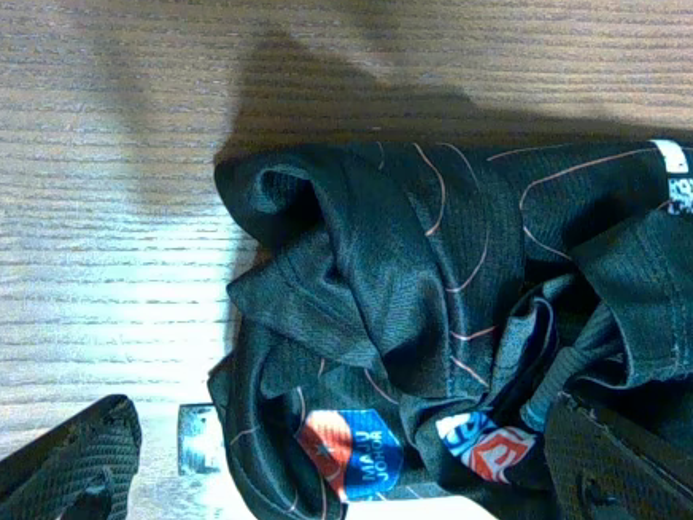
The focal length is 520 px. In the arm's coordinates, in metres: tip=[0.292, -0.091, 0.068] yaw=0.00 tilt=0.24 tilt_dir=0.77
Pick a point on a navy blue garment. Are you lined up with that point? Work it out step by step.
Navy blue garment: pixel (487, 277)
Spot straight below the gripper: (310, 317)
Offset right in the picture ≈ 0.046 m
Offset up in the picture ≈ 0.012 m
Picture right, in the arm's axes = (cos(yaw), sin(yaw)) = (cos(0.00), sin(0.00)) = (1.000, 0.000)
Picture up, in the arm's axes = (-sin(yaw), cos(yaw)) = (0.000, 1.000)
Move = offset right × picture right + offset up × picture up = 0.046 × (1.000, 0.000) + 0.012 × (0.000, 1.000) = (0.046, 0.012) m
Target = tip + move = (0.292, -0.091) + (0.046, 0.012) = (0.338, -0.079) m
Distance to move = √(0.046² + 0.012²) = 0.048 m
Lined up (within 0.02 m)? 0.048 ≥ 0.02, so no
